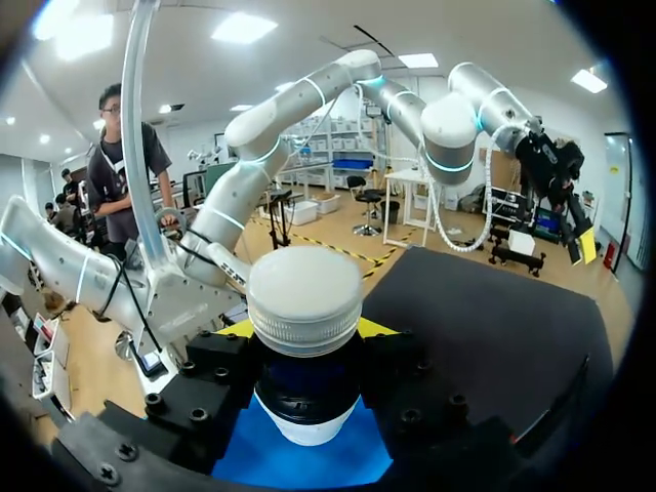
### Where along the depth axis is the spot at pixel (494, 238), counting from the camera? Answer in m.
1.976 m

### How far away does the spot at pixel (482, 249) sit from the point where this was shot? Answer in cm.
190.1 cm

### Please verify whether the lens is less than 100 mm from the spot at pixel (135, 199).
No

